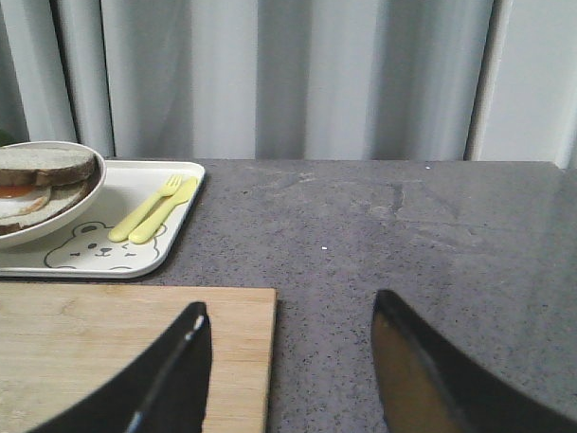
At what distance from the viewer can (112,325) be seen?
1.222 feet

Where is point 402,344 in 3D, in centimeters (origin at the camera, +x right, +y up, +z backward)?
(2.1, -2.4, -8.8)

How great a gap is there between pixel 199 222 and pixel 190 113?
25.5 cm

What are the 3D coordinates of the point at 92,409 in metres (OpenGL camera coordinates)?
(-0.029, -0.029, -0.071)

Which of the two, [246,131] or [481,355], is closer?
[481,355]

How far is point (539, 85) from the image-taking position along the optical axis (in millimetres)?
649

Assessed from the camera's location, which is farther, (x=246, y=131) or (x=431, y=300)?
(x=246, y=131)

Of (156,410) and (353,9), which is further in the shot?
(353,9)

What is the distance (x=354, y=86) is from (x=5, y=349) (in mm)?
531

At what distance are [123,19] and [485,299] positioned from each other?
1.864ft

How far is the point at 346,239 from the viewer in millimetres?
516

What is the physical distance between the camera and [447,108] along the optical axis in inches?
27.02

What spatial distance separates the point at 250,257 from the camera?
1.587 ft

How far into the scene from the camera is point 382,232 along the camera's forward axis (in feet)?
1.731

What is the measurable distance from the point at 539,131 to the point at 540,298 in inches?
13.73

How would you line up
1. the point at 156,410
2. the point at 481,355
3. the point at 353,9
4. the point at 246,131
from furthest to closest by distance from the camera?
the point at 246,131 → the point at 353,9 → the point at 481,355 → the point at 156,410

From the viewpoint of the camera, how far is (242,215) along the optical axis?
56.1cm

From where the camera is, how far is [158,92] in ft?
2.329

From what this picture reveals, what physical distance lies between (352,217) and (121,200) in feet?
0.947

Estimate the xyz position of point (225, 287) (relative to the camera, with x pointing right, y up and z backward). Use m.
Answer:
(-0.060, -0.067, -0.441)

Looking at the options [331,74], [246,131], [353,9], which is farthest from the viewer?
[246,131]

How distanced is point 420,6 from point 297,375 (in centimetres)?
51.9

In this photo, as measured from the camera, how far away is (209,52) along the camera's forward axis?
0.673m
